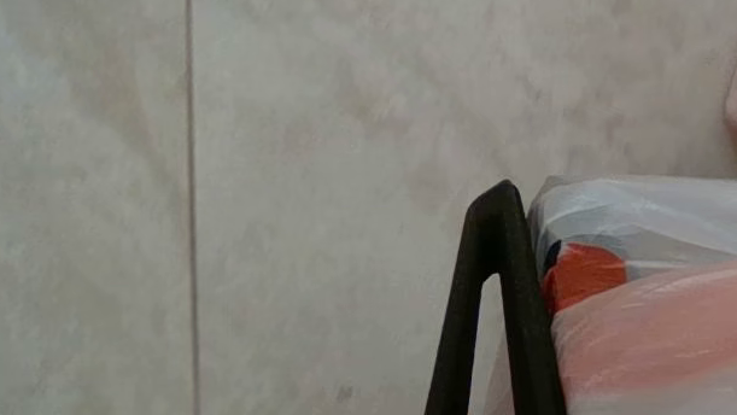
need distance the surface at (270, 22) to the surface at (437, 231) about 0.145 m
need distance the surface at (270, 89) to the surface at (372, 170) about 0.070 m
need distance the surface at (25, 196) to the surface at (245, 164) about 0.118 m
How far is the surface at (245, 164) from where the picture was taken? about 0.424 m
